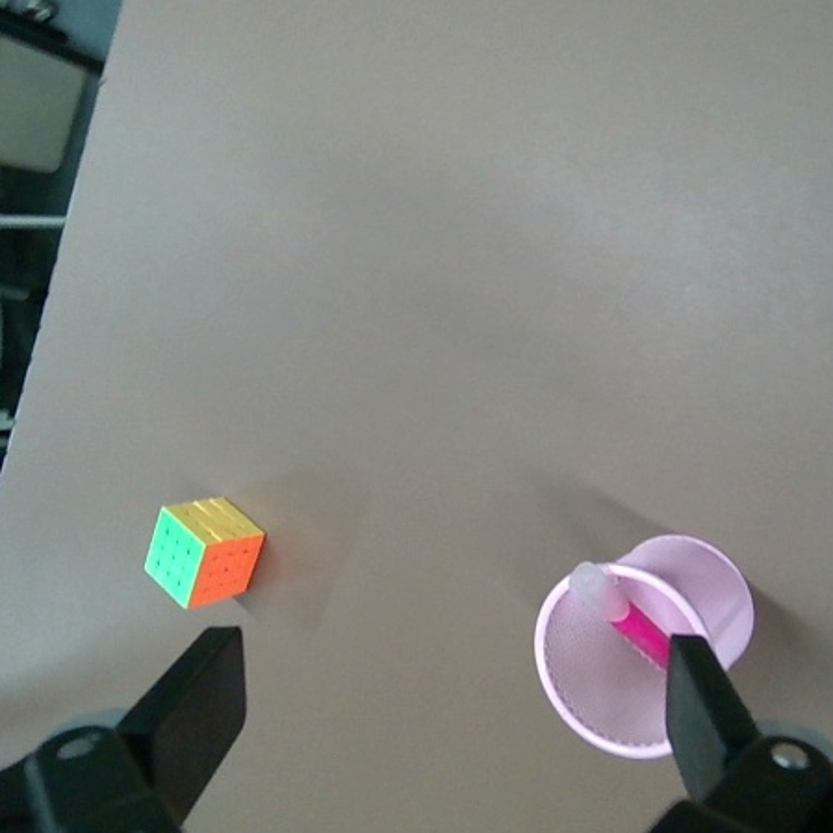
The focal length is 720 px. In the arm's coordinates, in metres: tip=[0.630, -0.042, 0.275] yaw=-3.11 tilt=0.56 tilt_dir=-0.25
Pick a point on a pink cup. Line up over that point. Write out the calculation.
Pink cup: pixel (689, 572)
Going straight down, the gripper lands at: (739, 534)
Error right in the image ~ -0.015 m
Error up in the image ~ -0.016 m
Image right, in the arm's axes = (cos(yaw), sin(yaw)) = (cos(-3.11), sin(-3.11)) = (-1.000, -0.032)
Image up, in the arm's axes = (-sin(yaw), cos(yaw)) = (0.032, -1.000)
Move = error right * image right + error up * image up = -0.015 * (-1.000, -0.032) + (-0.016) * (0.032, -1.000) = (0.014, 0.016) m
Goal = tip + move = (0.630, -0.042) + (0.014, 0.016) = (0.644, -0.026) m
Distance to move = sqrt(0.014**2 + 0.016**2) = 0.021 m
Lined up to begin with (within 0.02 m)? 0.021 >= 0.02, so no
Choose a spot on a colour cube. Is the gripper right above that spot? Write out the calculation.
Colour cube: pixel (205, 551)
Going straight down, the gripper lands at: (739, 534)
Error right in the image ~ -0.383 m
Error up in the image ~ -0.024 m
Image right, in the arm's axes = (cos(yaw), sin(yaw)) = (cos(-3.11), sin(-3.11)) = (-1.000, -0.032)
Image up, in the arm's axes = (-sin(yaw), cos(yaw)) = (0.032, -1.000)
Move = error right * image right + error up * image up = -0.383 * (-1.000, -0.032) + (-0.024) * (0.032, -1.000) = (0.382, 0.036) m
Goal = tip + move = (0.630, -0.042) + (0.382, 0.036) = (1.012, -0.006) m
Distance to move = sqrt(0.382**2 + 0.036**2) = 0.384 m
Lined up (within 0.02 m)? 0.384 >= 0.02, so no
